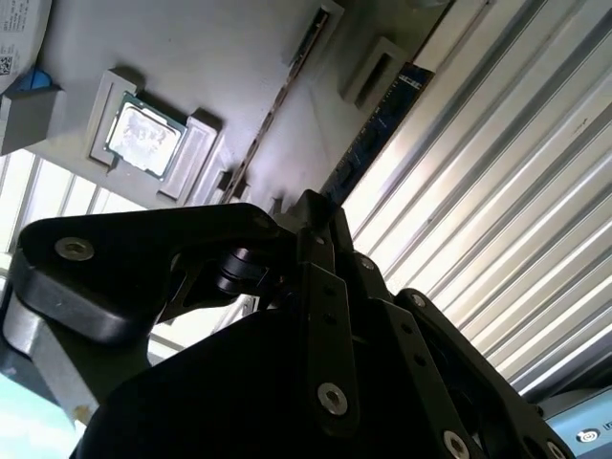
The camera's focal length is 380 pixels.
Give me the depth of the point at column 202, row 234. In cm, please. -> 9.5 cm
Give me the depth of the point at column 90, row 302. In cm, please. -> 6.6 cm
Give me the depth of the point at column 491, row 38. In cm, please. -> 20.1 cm
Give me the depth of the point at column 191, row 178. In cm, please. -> 22.2 cm
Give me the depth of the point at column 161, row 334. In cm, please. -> 30.3 cm
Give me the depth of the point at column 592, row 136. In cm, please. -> 22.4 cm
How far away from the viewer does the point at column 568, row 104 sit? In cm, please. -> 21.6 cm
